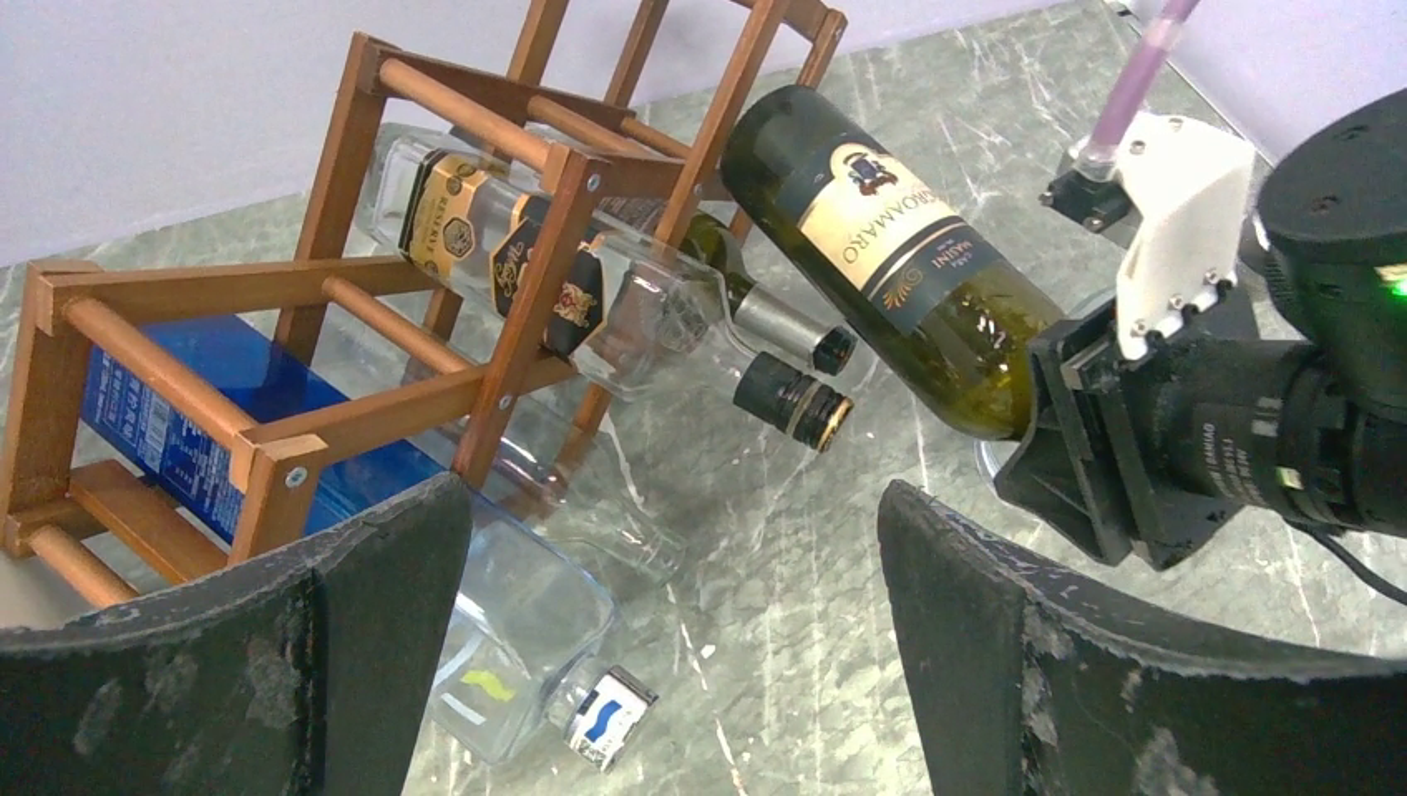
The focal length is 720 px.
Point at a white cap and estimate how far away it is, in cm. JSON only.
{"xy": [618, 703], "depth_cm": 26.3}
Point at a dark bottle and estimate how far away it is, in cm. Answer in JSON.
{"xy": [934, 299], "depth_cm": 32.6}
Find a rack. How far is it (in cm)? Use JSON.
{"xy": [65, 501], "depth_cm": 29.2}
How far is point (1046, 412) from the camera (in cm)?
28.1
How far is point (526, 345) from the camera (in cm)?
31.0
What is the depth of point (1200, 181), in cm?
22.7
